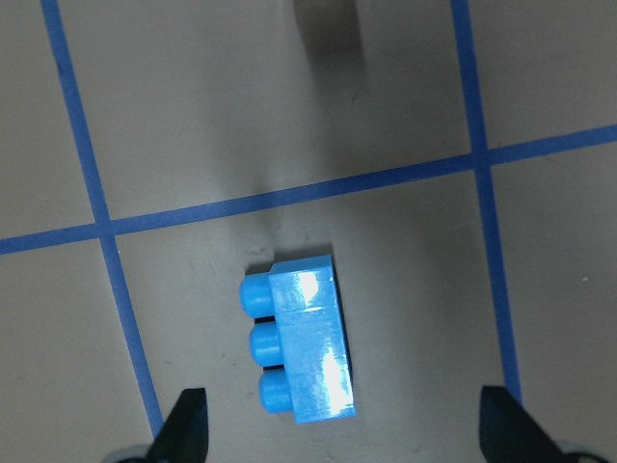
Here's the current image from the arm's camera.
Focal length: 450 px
The approach depth from the fingertips to the blue block @ 304,347 is about 10 cm.
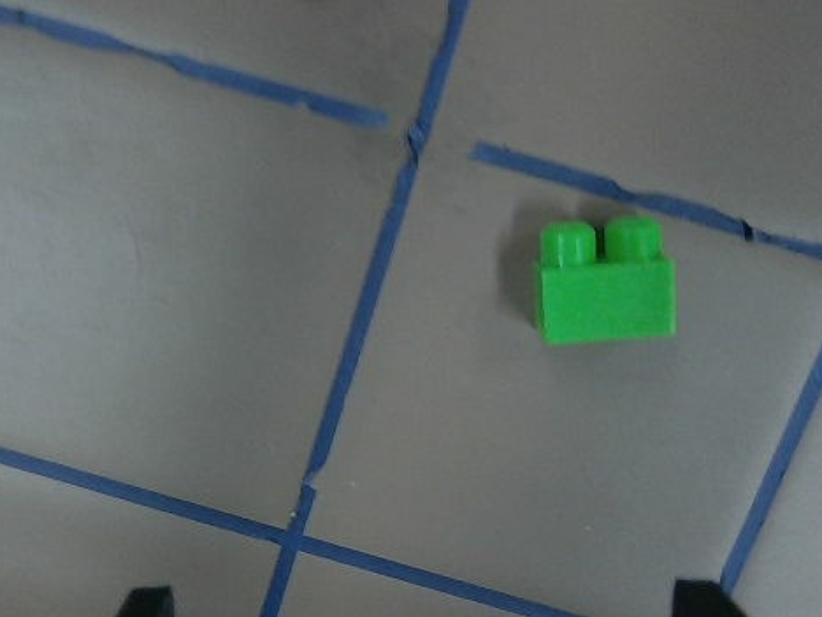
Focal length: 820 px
The approach depth from the fingertips to the green block @ 605,283 is about 24 cm.
